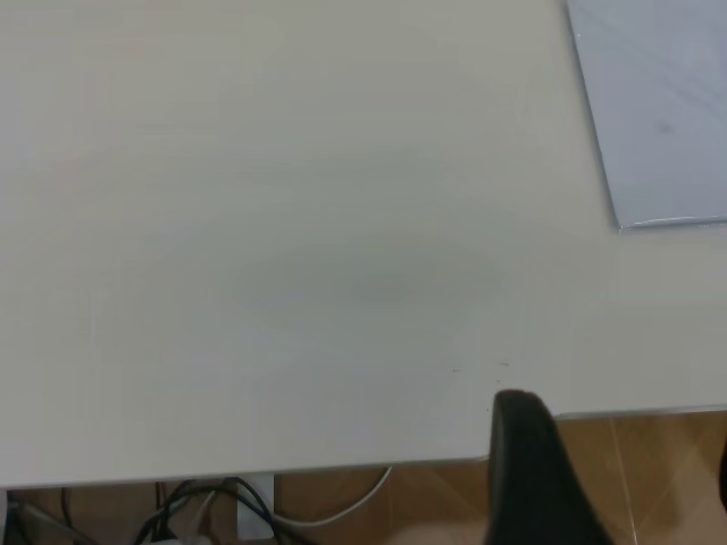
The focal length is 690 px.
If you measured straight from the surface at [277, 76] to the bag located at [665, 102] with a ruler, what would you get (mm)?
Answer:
Close to 305 mm.
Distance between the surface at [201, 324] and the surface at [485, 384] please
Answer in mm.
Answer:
About 198 mm.
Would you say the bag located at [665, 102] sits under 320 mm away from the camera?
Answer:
no
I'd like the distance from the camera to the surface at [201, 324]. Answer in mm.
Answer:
Roughly 483 mm.
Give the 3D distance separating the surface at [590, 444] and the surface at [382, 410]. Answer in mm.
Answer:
Just about 922 mm.
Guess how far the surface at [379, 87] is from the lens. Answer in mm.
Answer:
Close to 557 mm.
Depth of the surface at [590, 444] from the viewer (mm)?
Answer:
The depth is 1267 mm.
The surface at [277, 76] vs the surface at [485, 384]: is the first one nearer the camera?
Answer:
no
